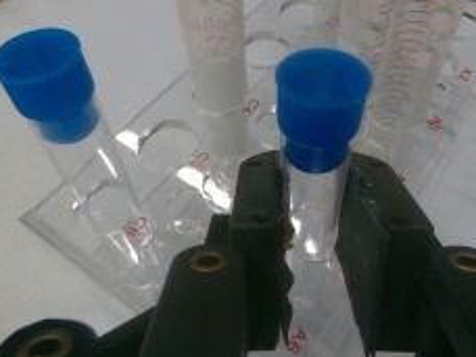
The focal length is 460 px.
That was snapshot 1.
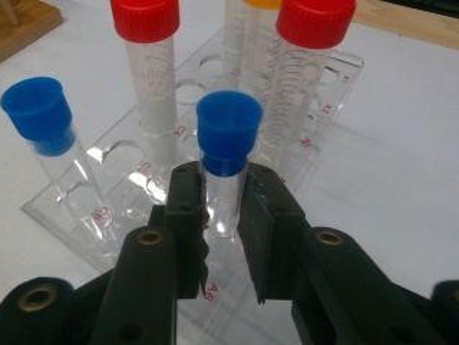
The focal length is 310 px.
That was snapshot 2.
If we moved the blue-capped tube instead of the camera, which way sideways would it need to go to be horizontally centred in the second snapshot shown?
right
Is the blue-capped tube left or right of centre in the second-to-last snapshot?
left
